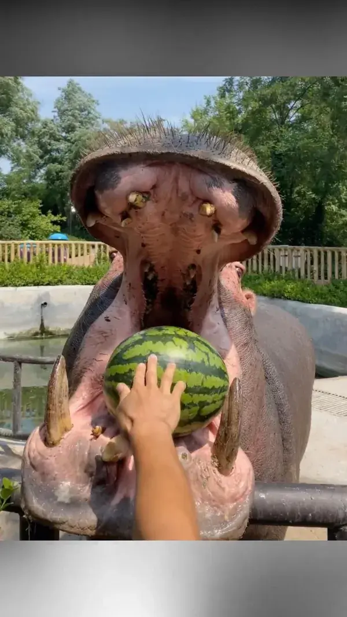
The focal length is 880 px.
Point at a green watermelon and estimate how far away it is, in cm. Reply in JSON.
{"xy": [188, 370], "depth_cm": 183.5}
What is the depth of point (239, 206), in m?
1.713
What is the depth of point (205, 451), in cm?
182.4
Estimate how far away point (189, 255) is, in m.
1.889
